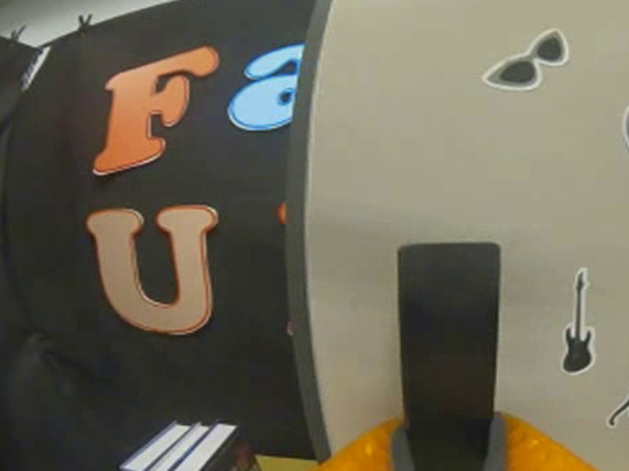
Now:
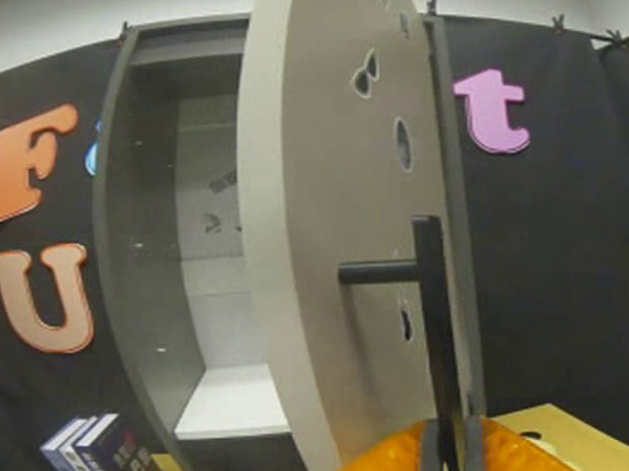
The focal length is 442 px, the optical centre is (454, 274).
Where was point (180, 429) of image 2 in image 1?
out of view
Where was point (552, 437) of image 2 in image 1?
out of view
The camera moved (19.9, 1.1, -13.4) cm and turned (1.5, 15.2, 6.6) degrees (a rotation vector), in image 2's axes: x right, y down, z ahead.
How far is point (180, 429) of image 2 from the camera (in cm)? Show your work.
In image 1: out of view, so can't triangulate
Depth ≈ 41.7 cm
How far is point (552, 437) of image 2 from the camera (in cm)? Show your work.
In image 1: out of view, so can't triangulate
Depth ≈ 95.4 cm
